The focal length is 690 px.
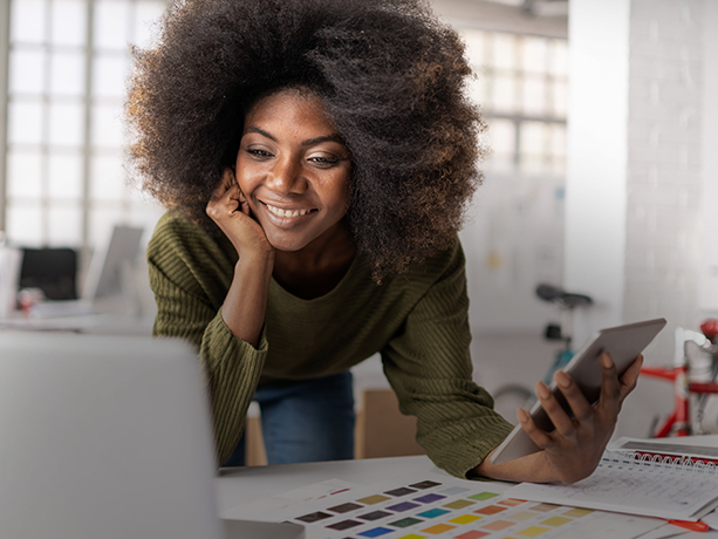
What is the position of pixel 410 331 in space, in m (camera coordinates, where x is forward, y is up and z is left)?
(1.22, -0.11, -0.09)

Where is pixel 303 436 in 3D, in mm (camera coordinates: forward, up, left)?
(1539, -374, 123)

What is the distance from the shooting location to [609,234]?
329 centimetres

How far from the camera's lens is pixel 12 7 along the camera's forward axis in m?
5.71

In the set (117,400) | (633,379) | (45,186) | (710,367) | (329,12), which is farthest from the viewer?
(45,186)

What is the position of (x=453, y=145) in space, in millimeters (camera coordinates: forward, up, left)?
(1101, 198, -152)

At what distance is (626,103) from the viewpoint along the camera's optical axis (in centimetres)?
324

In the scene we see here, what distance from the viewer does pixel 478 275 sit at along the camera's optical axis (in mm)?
4702

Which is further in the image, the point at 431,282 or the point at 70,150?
the point at 70,150

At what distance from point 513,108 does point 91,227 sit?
12.9 ft

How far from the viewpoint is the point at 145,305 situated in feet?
17.8

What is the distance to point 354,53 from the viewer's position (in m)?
1.05

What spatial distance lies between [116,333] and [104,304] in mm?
569

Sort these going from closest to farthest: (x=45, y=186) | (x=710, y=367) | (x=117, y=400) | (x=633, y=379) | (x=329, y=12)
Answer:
1. (x=117, y=400)
2. (x=633, y=379)
3. (x=329, y=12)
4. (x=710, y=367)
5. (x=45, y=186)

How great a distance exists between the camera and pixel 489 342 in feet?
17.1

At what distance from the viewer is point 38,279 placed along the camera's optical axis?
471 cm

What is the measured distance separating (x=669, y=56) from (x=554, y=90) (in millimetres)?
3476

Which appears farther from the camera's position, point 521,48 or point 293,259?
point 521,48

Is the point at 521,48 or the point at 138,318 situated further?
the point at 521,48

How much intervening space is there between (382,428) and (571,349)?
5.62ft

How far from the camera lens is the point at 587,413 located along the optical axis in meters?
0.85

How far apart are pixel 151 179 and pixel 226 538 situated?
2.60 feet

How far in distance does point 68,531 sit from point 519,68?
22.1ft
